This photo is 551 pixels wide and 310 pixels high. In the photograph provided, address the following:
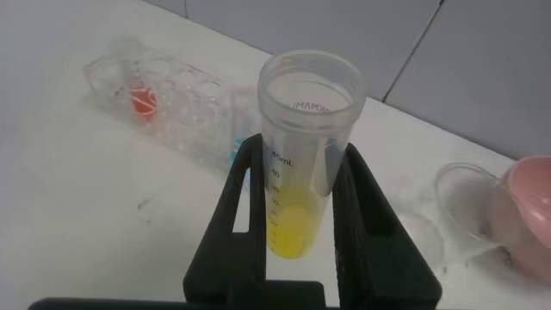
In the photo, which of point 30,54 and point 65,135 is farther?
point 30,54

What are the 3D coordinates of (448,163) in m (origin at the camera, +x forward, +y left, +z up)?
(0.403, -0.254, -0.007)

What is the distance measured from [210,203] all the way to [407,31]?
1.119 ft

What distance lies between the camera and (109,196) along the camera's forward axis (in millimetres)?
318

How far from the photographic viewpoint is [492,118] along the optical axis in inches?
15.62

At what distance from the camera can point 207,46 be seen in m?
0.502

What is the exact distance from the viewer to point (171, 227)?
304 millimetres

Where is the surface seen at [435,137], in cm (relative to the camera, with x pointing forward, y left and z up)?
(43.0, -25.1, 3.2)

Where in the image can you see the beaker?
[466,211]

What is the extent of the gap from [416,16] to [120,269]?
45.1cm

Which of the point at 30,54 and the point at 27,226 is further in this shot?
the point at 30,54

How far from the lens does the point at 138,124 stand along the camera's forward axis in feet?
1.241

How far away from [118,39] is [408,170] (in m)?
0.525

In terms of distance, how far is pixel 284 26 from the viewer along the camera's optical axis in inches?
17.90

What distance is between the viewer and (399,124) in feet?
1.438

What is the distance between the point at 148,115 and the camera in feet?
1.191

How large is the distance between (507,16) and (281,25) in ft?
0.971

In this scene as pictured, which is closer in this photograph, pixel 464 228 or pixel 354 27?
pixel 464 228
